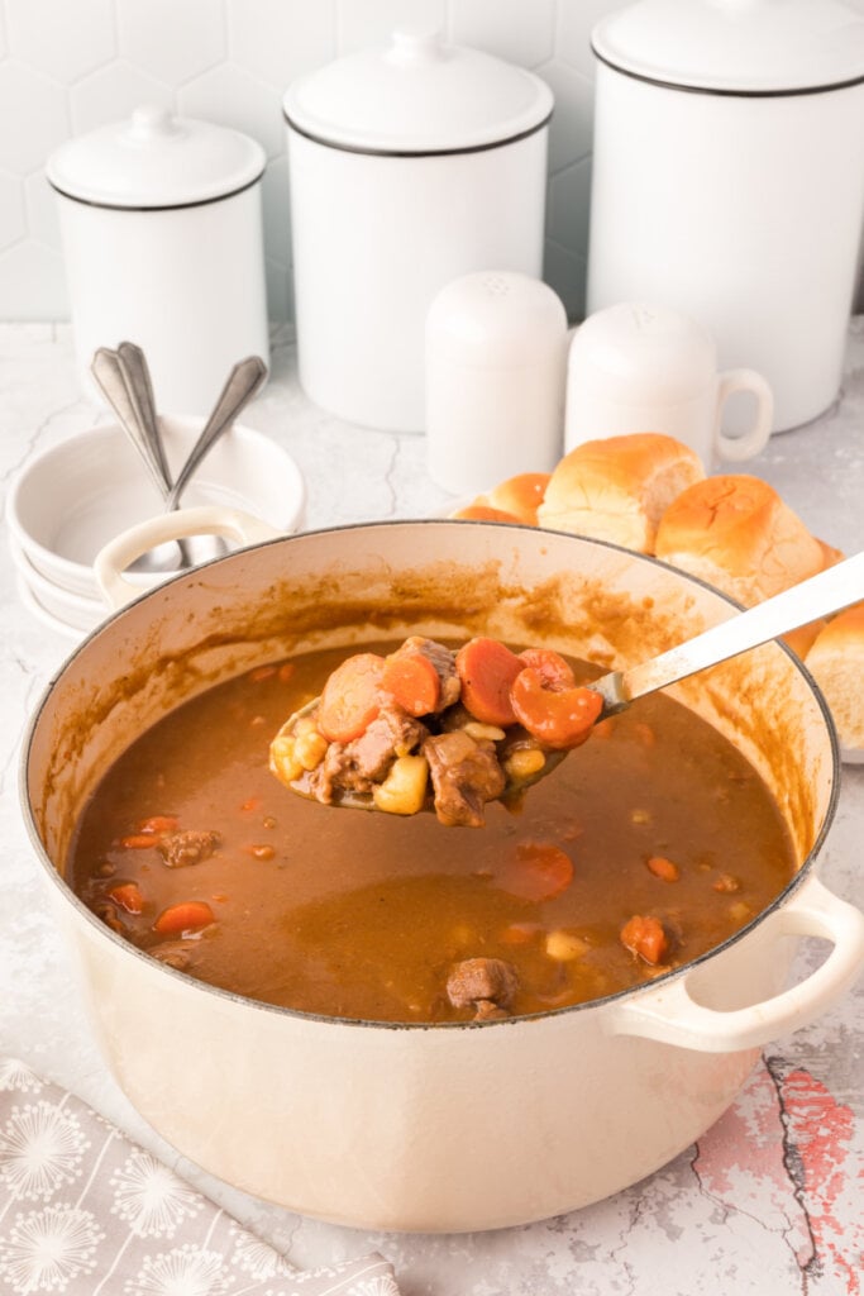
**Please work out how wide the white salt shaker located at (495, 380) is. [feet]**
0.2

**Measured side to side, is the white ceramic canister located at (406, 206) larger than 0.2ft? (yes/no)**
Yes.

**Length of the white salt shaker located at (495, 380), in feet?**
0.4

